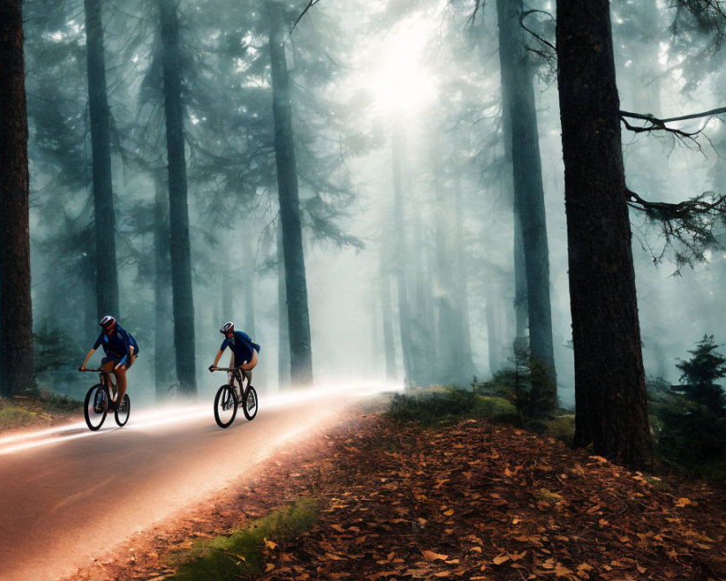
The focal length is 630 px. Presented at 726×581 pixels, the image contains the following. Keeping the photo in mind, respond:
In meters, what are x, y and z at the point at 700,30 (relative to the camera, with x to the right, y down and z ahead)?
(4.93, -3.80, 9.38)

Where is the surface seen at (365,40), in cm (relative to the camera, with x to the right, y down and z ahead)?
(10, -1015, 2566)

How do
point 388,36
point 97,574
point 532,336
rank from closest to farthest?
1. point 97,574
2. point 532,336
3. point 388,36

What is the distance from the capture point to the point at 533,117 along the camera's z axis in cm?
1541

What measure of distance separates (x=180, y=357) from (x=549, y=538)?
57.9 feet

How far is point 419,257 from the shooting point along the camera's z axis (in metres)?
42.4

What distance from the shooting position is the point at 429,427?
943 cm

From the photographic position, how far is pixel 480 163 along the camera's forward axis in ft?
86.2

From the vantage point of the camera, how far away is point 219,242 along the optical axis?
30.0m

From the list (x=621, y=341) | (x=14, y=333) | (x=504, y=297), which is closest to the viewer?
(x=621, y=341)

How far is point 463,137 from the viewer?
91.8 ft

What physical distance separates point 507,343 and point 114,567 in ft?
120

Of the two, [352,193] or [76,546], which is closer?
[76,546]

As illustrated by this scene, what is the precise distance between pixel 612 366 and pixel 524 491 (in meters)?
2.06

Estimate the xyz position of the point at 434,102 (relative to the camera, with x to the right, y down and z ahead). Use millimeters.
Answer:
(3150, -8251, 27752)

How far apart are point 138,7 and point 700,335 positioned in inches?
1558

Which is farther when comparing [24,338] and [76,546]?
[24,338]

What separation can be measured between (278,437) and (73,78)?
24.6 metres

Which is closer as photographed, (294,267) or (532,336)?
(532,336)

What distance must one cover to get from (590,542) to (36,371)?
1348 centimetres

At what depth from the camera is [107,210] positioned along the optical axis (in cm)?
2165

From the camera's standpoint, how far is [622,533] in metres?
5.23

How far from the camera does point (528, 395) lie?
9.45 meters
